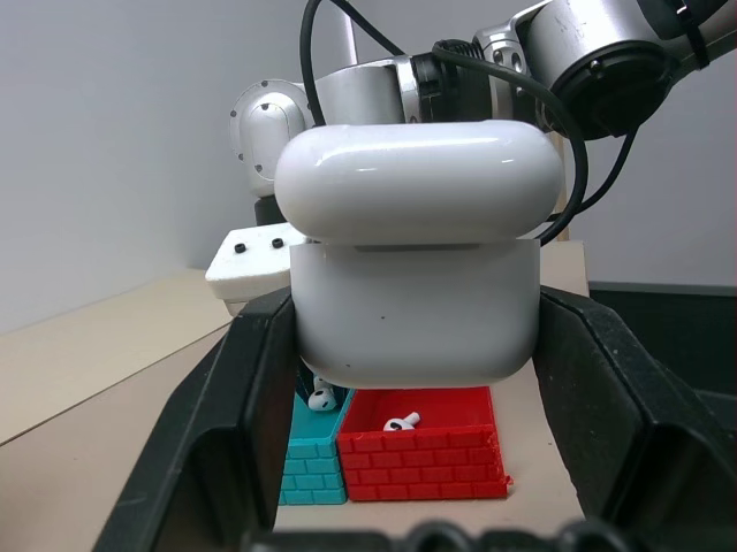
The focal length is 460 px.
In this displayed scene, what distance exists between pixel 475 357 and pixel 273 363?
37 mm

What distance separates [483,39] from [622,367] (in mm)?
235

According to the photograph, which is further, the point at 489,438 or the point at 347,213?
the point at 489,438

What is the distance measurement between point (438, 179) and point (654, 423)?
0.04 m

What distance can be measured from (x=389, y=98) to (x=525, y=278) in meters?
0.19

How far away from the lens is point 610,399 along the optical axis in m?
0.06

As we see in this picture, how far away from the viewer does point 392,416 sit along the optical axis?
26.3 cm

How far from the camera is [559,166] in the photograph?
7.5cm

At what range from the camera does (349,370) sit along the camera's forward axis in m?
0.09

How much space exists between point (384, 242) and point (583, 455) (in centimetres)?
4.8

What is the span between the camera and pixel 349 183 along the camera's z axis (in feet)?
0.24

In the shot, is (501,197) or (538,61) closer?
(501,197)

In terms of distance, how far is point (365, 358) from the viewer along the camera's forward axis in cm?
8.7

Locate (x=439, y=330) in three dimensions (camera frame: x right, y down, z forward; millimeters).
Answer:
(13, 10, 85)

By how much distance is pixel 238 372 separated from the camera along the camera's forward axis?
66 millimetres

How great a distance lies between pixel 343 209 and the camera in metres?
0.07

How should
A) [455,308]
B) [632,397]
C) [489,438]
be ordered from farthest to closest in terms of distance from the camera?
[489,438] → [455,308] → [632,397]

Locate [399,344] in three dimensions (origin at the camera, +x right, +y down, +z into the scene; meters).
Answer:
(0.006, 0.013, 0.086)

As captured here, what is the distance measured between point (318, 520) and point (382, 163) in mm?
185

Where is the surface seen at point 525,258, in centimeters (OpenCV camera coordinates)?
(2.9, -0.4, 8.3)

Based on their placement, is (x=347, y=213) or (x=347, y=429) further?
(x=347, y=429)

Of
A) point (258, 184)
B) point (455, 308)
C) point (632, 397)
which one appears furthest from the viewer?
point (258, 184)

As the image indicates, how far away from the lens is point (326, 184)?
7.2 centimetres
